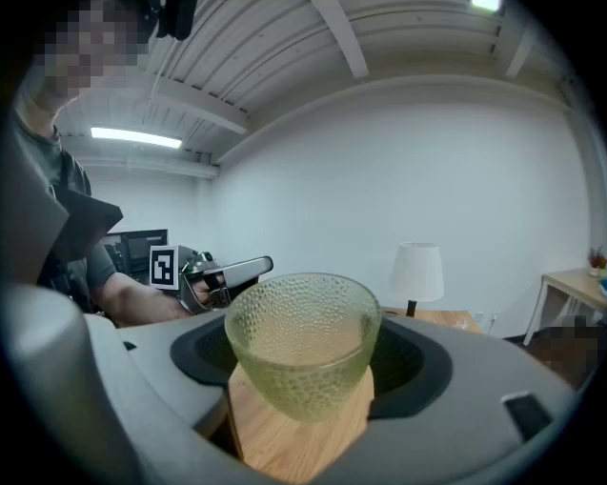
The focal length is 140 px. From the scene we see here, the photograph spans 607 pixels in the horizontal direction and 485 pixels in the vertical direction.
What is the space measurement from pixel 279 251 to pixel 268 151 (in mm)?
1030

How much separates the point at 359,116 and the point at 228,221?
73.70 inches

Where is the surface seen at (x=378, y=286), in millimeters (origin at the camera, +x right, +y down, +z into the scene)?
(536, 315, 943)

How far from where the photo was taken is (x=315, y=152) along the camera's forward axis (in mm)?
1060

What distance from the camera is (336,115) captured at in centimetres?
88.7

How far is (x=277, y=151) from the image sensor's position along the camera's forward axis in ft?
4.14

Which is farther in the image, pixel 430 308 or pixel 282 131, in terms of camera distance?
pixel 282 131

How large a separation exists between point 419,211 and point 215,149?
8.622ft

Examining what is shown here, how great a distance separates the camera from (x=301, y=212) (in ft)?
3.95

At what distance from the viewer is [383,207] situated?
2.811 ft

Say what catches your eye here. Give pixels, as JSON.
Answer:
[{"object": "cup", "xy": [301, 337]}]

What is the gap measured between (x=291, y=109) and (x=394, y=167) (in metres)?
1.04

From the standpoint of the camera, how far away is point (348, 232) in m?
1.02

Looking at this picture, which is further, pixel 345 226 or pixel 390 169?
pixel 345 226

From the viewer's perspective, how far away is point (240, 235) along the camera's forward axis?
1709mm

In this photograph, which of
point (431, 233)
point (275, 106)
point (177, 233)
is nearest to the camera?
point (431, 233)

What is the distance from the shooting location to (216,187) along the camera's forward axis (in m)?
1.95

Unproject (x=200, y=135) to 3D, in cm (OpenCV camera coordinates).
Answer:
(-145.8, -150.1, 149.7)
